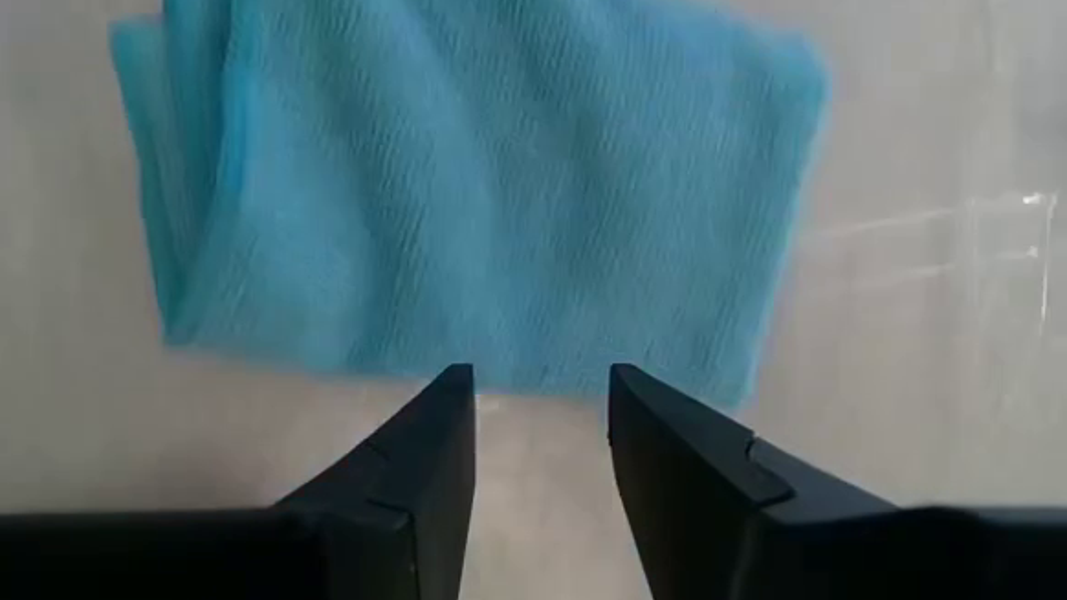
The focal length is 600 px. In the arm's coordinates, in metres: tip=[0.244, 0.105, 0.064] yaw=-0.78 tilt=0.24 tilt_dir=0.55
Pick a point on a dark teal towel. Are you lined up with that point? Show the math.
Dark teal towel: at (473, 144)
Going straight down, the gripper lands at: (528, 345)
Gap right in the picture ≈ -0.013 m
Gap up in the picture ≈ 0.047 m
Picture right, in the arm's axes = (cos(yaw), sin(yaw)) = (cos(-0.78), sin(-0.78)) = (0.711, -0.703)
Picture up, in the arm's axes = (-sin(yaw), cos(yaw)) = (0.703, 0.711)
Move = gap right × picture right + gap up × picture up = -0.013 × (0.711, -0.703) + 0.047 × (0.703, 0.711) = (0.024, 0.043) m
Target = tip + move = (0.244, 0.105) + (0.024, 0.043) = (0.268, 0.148) m
Distance to move = √(0.024² + 0.043²) = 0.049 m
Lined up (within 0.02 m)? 0.049 ≥ 0.02, so no
